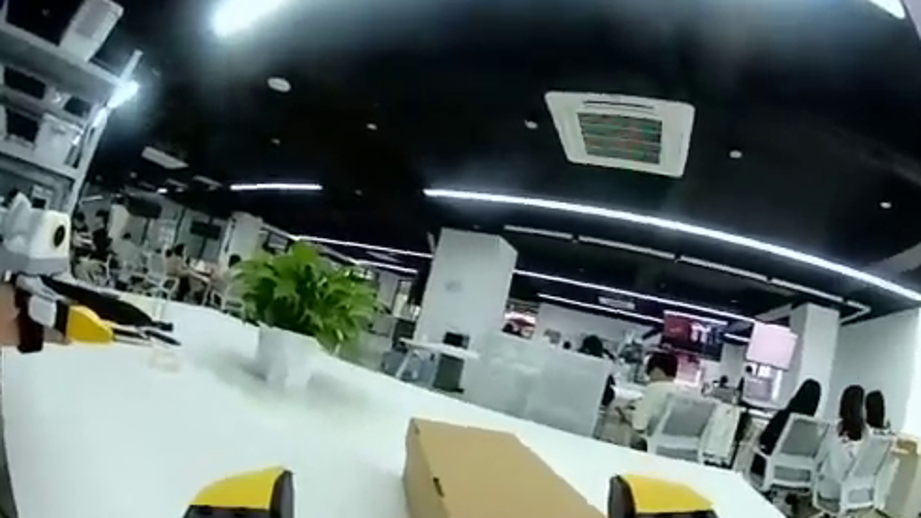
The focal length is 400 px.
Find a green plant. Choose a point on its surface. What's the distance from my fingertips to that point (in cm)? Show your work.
Where the fingertips would meet: pixel (469, 462), depth ≈ 12.8 cm
Green plant: pixel (297, 293), depth ≈ 80.2 cm
Ahead = object depth - fingertip depth = 80.2 - 12.8 = 67.4 cm
Right of the fingertips ≈ -30.6 cm
Down from the fingertips ≈ -7.2 cm
Straight-line distance = √(ahead² + right² + down²) = √(67.4² + (-30.6)² + (-7.2)²) = 74.4 cm
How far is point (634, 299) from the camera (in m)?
5.143
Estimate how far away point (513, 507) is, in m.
0.293
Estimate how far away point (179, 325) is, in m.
1.097
